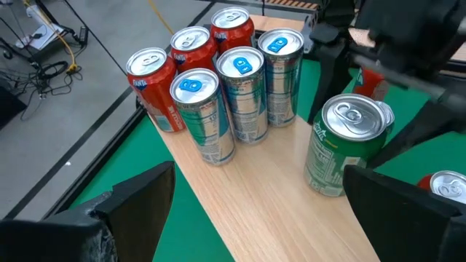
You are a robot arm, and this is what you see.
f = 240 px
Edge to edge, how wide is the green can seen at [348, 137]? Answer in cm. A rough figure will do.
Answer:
roughly 6 cm
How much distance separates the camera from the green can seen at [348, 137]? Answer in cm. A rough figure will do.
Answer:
Looks like 20 cm.
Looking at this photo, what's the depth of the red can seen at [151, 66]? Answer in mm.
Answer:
296 mm or so.
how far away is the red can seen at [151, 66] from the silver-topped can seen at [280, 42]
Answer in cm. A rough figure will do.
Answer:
It comes to 16 cm.
